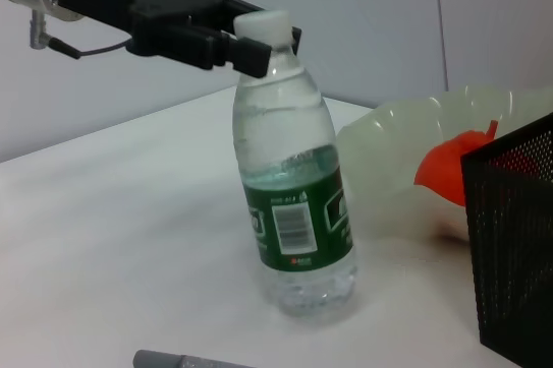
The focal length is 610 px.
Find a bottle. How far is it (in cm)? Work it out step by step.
Position in the image: (283, 131)
Endpoints: (259, 12), (319, 311)
Apparent size = √((319 − 259)² + (311 − 12)²) = 305 px
Physical size ≈ 18.5 cm
Depth = focal length × physical size / apparent size = 610 × 18.5 / 305 = 37.0 cm
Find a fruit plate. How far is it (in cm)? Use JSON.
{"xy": [385, 144], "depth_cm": 52.7}
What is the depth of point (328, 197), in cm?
35.3
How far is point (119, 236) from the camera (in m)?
0.539
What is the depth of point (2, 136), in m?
0.819
